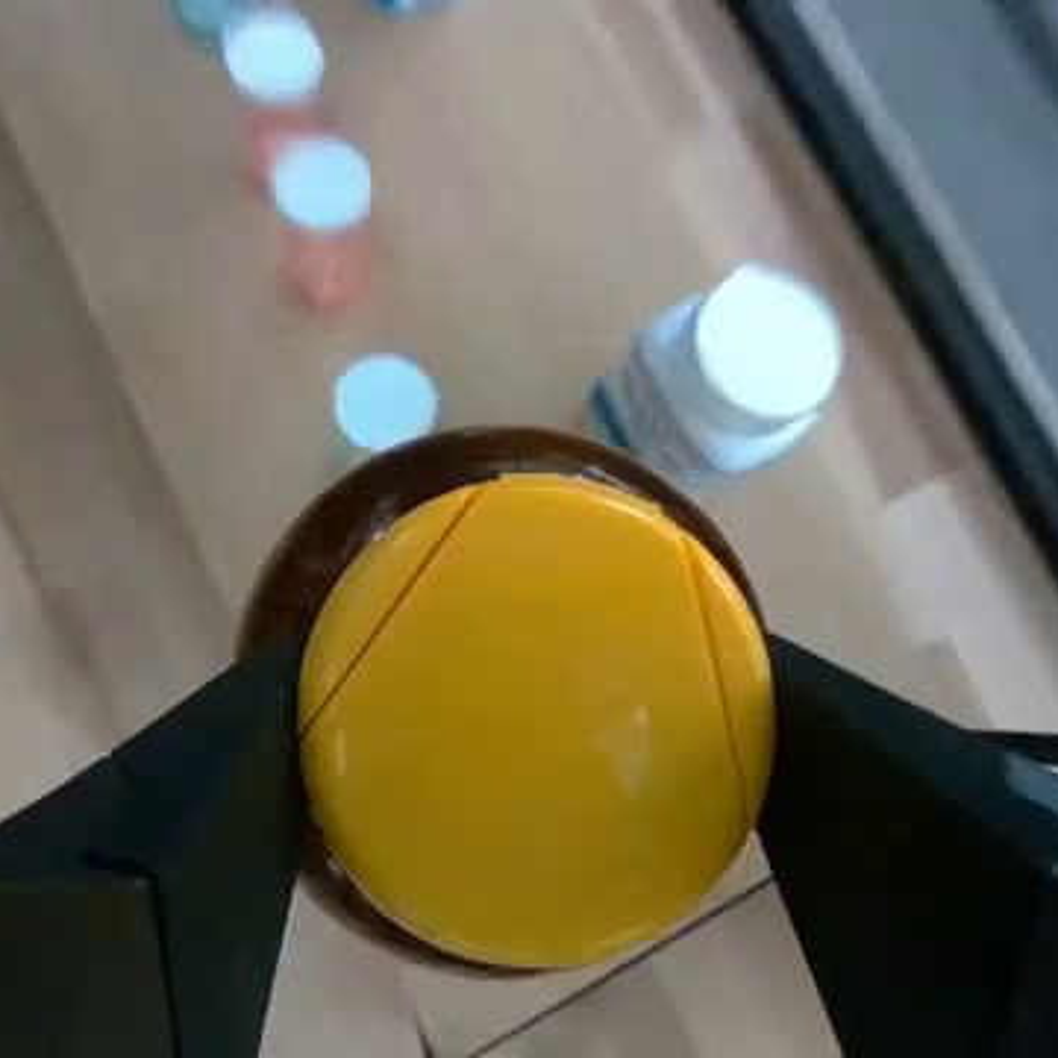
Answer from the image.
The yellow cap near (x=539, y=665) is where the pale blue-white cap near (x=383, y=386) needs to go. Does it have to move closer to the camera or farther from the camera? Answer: closer
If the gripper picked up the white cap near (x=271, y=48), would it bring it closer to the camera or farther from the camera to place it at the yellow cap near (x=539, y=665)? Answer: closer
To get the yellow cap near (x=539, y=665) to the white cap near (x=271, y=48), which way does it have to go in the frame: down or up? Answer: up
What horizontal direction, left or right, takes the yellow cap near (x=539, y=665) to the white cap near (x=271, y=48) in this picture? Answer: left
